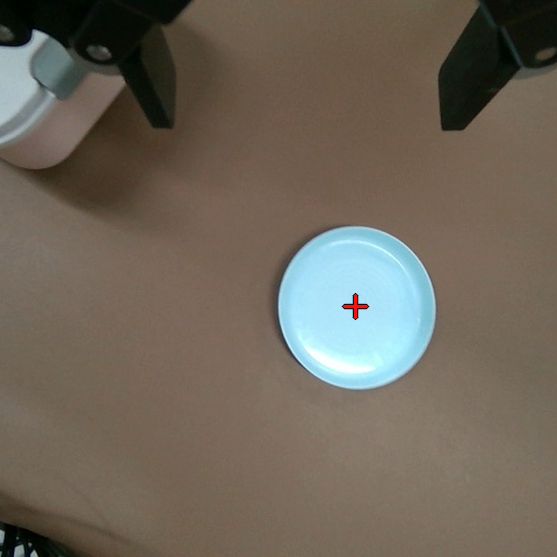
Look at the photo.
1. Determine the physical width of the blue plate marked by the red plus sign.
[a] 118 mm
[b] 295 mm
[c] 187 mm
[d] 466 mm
[c]
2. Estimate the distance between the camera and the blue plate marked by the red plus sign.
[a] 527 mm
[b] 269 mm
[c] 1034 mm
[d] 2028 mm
[a]
